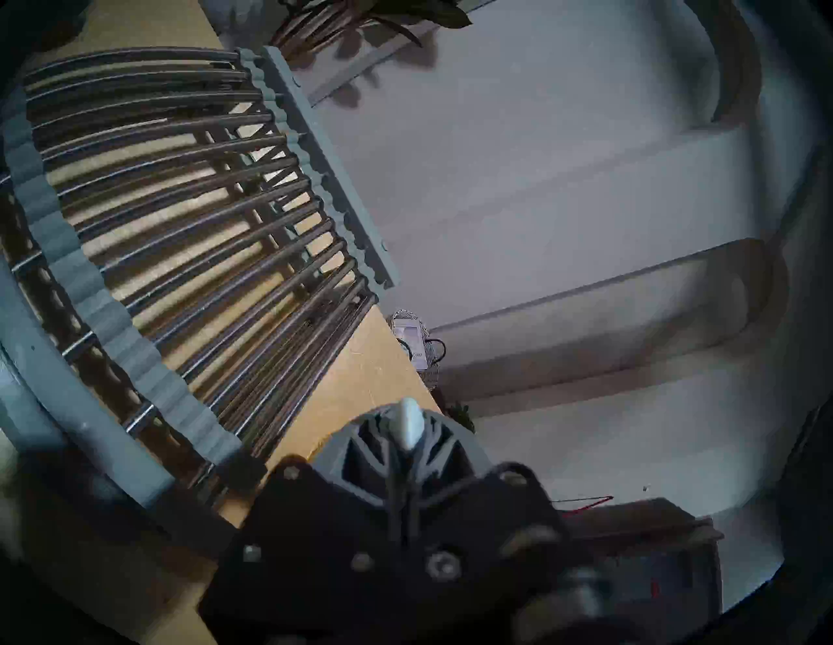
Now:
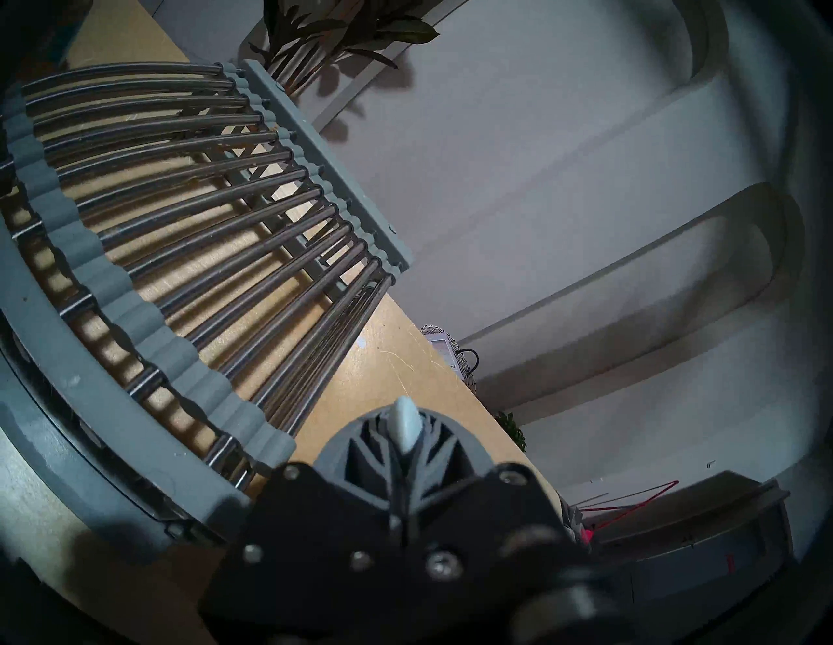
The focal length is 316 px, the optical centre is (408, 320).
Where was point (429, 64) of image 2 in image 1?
[455, 49]
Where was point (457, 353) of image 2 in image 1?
[426, 341]
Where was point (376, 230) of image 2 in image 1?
[368, 247]
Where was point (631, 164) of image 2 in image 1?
[630, 194]
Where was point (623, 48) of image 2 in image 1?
[650, 79]
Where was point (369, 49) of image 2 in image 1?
[397, 22]
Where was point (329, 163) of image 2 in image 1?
[333, 171]
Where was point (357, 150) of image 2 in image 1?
[365, 119]
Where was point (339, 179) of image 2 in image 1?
[340, 189]
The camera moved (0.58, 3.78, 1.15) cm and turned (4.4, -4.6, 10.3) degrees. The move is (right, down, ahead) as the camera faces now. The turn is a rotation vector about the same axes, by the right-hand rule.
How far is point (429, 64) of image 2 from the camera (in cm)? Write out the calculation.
Same point in image 1: (455, 49)
Lens distortion: too large to triangulate
Depth: about 124.4 cm
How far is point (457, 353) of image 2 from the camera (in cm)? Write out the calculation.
Same point in image 1: (426, 341)
Lens distortion: small
Without the rotation = (426, 341) rotated by (-4.4, 4.6, -10.3) degrees = (457, 360)
Shift in y = 360 - 353 = 7 px, too small to triangulate
Depth: about 150.2 cm
